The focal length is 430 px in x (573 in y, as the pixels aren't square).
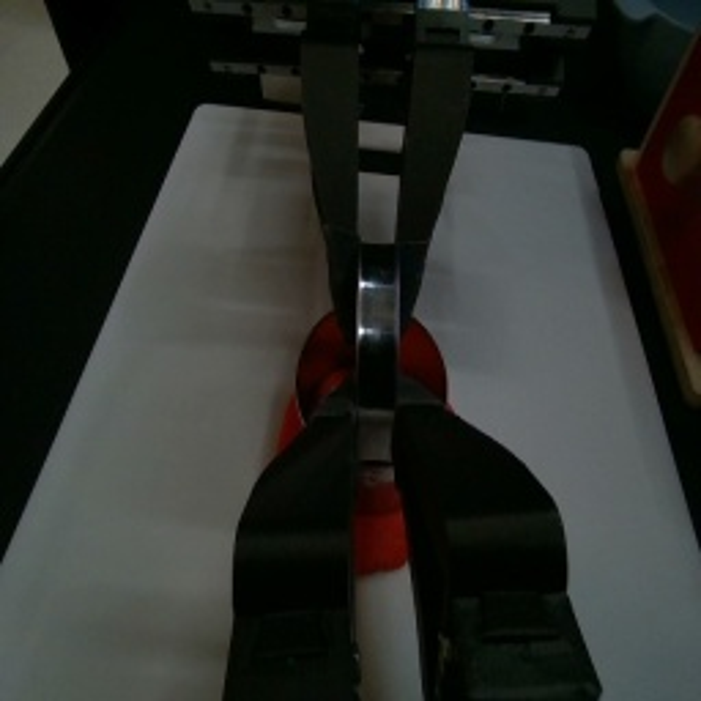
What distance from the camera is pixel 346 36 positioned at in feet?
0.536

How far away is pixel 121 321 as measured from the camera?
22.4 cm

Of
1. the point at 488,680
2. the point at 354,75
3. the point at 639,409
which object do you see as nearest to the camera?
the point at 488,680

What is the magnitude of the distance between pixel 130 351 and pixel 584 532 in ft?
0.732

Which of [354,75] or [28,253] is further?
[28,253]

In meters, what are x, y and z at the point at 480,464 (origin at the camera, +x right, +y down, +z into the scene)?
(0.027, 0.017, 0.087)

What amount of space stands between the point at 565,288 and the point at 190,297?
0.212 metres

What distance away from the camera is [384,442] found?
0.127 meters

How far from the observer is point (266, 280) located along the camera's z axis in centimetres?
24.0

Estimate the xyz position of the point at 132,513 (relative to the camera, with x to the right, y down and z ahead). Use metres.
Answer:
(-0.092, 0.052, 0.180)

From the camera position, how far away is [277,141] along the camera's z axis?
296 millimetres

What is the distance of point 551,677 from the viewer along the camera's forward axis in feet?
0.207

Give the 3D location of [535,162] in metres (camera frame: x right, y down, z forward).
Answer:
(0.129, -0.098, 0.298)

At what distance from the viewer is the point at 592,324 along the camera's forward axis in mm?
236

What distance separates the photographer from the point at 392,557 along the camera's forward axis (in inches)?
6.77

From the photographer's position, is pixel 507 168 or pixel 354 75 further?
pixel 507 168

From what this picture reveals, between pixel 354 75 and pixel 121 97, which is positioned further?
pixel 121 97

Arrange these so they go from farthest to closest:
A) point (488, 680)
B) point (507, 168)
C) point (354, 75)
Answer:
point (507, 168), point (354, 75), point (488, 680)

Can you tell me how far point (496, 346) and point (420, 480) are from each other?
0.497 ft

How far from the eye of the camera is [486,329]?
0.231 metres

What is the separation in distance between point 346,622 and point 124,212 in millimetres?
252

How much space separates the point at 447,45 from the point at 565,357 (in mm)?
133

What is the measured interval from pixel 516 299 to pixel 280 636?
0.210m
